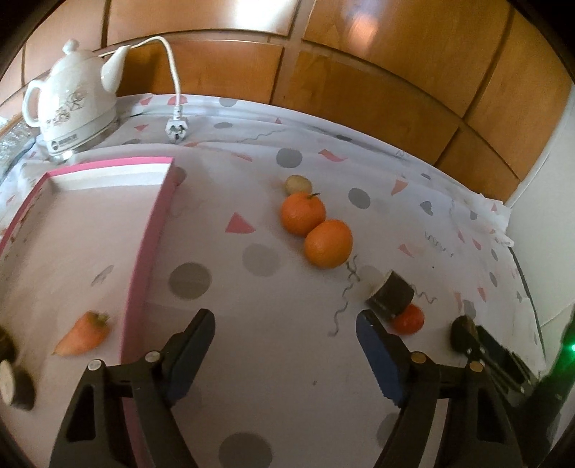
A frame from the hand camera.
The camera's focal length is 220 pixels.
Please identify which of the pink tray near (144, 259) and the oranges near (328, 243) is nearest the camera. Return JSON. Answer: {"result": "pink tray"}
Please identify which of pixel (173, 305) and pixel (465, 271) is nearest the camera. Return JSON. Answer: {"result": "pixel (173, 305)"}
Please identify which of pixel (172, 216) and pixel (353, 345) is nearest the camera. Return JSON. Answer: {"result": "pixel (353, 345)"}
